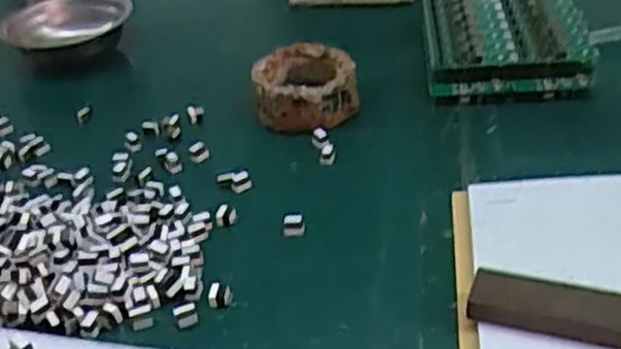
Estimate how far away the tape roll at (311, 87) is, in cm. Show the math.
Opposite edges: (252, 87), (358, 88)
True span ≈ 8.9 cm
Apparent span = √((358 - 252)² + (88 - 87)²) = 106 px
Focal length ≈ 750 px
Distance from the camera = focal length · true span / apparent span = 750 · 8.9 / 106 = 63.0 cm
